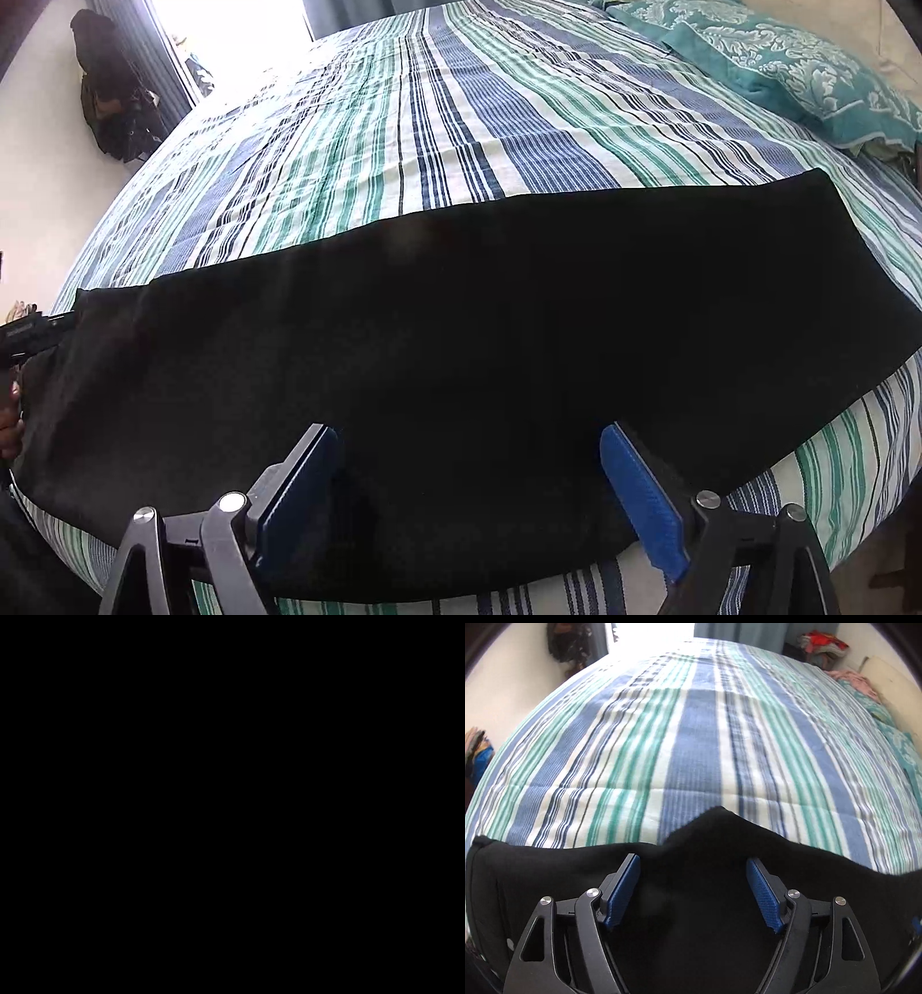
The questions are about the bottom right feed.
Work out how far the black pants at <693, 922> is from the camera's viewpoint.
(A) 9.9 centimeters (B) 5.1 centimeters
(A) 9.9 centimeters
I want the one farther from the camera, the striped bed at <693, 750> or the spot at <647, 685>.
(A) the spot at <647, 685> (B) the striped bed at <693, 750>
(A) the spot at <647, 685>
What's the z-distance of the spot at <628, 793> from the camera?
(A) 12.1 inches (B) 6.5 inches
(B) 6.5 inches
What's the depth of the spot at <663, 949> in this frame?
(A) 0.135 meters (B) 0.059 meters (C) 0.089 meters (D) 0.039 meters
(C) 0.089 meters
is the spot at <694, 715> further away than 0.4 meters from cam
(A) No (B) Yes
(A) No
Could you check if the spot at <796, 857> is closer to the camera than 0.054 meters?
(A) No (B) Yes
(A) No
